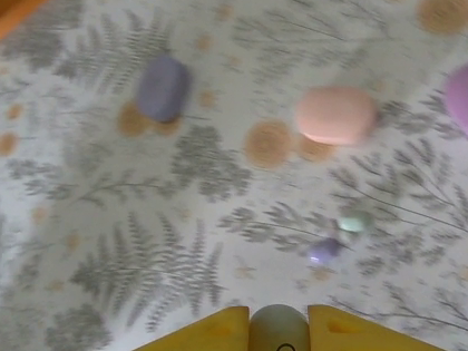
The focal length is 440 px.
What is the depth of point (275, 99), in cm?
36.5
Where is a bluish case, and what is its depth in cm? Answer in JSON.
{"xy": [163, 88], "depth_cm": 38.2}
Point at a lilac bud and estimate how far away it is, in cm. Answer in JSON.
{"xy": [324, 252], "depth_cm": 30.3}
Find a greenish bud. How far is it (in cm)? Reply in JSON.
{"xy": [354, 223], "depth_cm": 30.1}
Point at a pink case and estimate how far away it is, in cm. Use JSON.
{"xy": [337, 114], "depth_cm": 31.2}
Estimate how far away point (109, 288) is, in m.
0.381
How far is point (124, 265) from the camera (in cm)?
38.1
